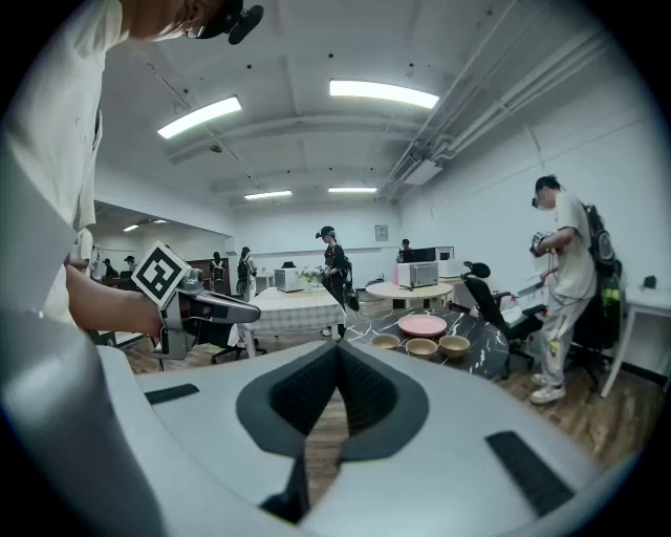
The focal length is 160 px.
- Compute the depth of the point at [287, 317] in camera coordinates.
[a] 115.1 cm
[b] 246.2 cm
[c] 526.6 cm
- [a] 115.1 cm
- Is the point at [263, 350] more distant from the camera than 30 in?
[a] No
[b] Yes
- [b] Yes
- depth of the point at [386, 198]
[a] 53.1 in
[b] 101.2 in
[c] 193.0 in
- [c] 193.0 in
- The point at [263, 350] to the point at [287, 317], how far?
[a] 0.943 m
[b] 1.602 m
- [a] 0.943 m
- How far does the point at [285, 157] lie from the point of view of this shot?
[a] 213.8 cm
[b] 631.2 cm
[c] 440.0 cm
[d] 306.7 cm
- [d] 306.7 cm
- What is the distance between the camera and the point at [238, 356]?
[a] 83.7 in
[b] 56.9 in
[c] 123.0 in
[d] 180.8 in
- [b] 56.9 in
